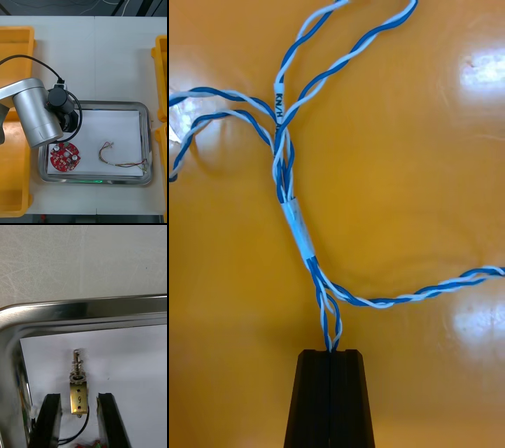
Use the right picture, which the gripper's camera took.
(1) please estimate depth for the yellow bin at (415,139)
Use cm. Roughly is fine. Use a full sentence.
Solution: The yellow bin at (415,139) sits 9 cm from the camera.
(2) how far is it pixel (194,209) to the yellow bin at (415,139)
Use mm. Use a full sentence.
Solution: The 3D distance between pixel (194,209) and the yellow bin at (415,139) comes to 78 mm.
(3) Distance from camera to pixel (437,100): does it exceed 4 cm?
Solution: Yes
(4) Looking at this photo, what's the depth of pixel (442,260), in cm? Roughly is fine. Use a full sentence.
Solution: The distance from the camera to pixel (442,260) is 10 cm.
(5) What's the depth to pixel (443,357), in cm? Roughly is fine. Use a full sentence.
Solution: Looking through the camera, pixel (443,357) is about 11 cm away.
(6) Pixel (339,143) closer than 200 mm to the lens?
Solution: Yes
